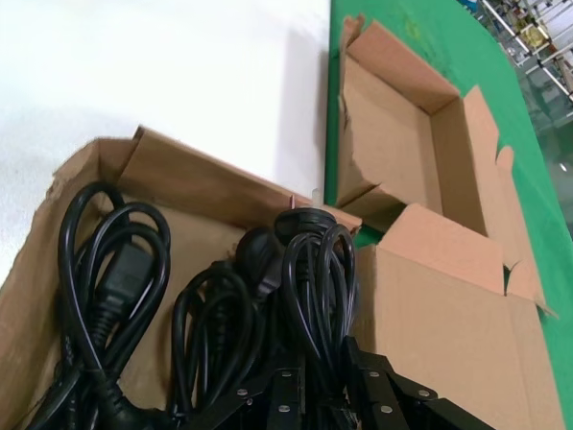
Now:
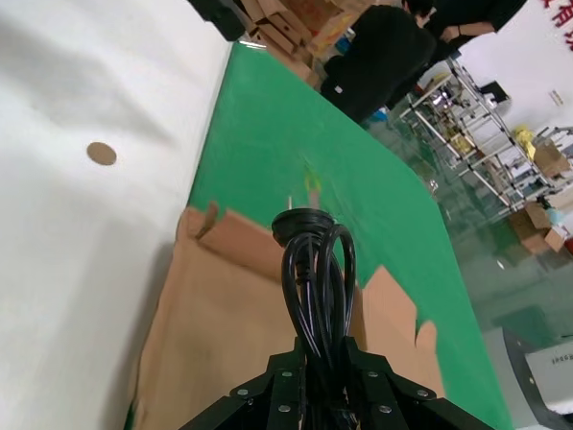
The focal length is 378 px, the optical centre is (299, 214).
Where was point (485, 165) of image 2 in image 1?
[557, 61]
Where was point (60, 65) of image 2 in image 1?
out of view
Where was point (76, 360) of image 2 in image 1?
[294, 105]
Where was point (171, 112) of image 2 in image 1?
out of view
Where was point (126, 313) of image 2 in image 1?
[312, 87]
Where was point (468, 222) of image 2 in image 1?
[532, 123]
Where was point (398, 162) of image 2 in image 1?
[479, 26]
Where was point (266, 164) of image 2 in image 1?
[377, 8]
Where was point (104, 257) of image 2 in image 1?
[292, 51]
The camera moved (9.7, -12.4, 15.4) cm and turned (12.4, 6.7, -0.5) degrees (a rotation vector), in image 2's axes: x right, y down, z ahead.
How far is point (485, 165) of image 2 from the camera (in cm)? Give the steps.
Same point in image 1: (557, 61)
Lens distortion: small
Corrected for the turn = (557, 61) rotated by (-12.4, -6.7, 0.5) degrees = (485, 158)
Shift in y = 158 - 165 = -7 px, too small to triangulate
Estimated depth ≈ 494.1 cm
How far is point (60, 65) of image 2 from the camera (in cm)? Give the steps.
Same point in image 1: out of view, so can't triangulate
Estimated depth ≈ 37.0 cm
